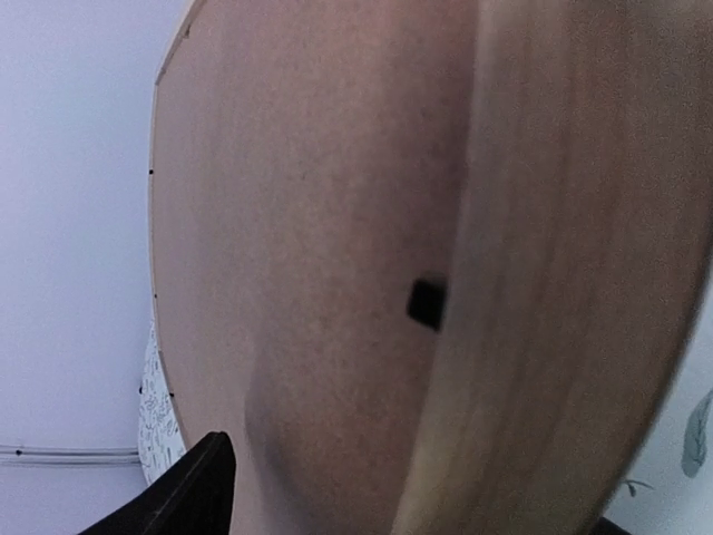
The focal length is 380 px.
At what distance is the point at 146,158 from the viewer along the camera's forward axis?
508mm

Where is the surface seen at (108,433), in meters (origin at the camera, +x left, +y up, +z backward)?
(0.518, -0.362, -0.634)

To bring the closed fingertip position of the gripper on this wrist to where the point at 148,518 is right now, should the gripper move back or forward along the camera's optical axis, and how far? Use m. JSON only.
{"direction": "back", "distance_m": 0.041}

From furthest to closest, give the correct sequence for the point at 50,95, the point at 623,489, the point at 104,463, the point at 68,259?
the point at 104,463 > the point at 68,259 > the point at 50,95 > the point at 623,489

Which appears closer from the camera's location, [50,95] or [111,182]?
[50,95]

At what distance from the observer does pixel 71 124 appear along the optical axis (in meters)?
0.420

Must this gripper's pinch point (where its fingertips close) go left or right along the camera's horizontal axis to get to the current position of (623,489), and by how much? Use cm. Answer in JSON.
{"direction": "right", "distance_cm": 9.2}

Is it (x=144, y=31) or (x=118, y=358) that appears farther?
(x=118, y=358)

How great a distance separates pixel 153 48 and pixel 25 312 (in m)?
0.472

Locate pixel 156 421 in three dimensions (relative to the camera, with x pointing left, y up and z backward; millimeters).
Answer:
(315, -255, -516)

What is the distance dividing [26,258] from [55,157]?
0.167 metres

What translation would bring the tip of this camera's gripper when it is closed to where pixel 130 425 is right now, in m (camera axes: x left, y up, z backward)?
(0.471, -0.293, -0.566)

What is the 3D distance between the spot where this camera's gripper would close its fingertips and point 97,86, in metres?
0.578

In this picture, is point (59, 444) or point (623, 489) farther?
point (59, 444)

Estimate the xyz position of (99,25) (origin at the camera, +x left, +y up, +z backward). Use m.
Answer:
(0.360, 0.336, -0.383)

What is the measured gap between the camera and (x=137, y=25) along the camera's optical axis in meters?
0.414

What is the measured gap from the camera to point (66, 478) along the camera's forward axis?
542mm

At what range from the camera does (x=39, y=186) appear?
42.3cm

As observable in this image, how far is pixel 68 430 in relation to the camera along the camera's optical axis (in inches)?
22.68

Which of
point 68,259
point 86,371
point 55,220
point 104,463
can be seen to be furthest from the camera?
point 104,463

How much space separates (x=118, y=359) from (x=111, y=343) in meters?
0.038

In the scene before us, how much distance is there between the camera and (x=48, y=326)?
19.63 inches

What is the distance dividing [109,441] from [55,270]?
412 millimetres

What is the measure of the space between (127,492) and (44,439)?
210 mm

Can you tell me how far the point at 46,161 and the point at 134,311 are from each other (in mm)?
297

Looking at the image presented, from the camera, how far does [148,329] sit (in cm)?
61.7

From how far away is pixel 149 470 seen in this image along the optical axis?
56.1 centimetres
